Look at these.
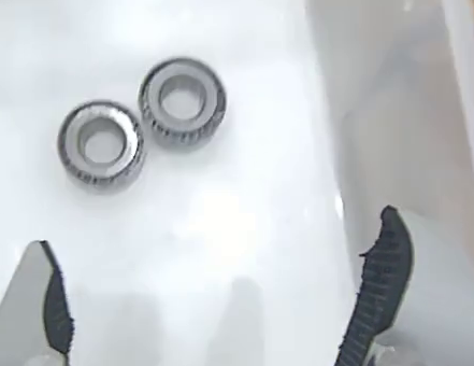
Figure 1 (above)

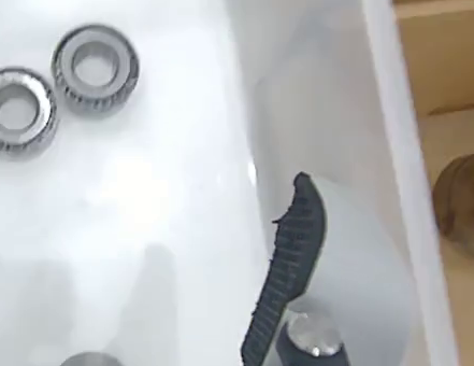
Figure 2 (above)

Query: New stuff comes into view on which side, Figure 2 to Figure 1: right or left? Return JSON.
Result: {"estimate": "left"}
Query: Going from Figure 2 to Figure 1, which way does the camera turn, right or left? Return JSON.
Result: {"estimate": "left"}
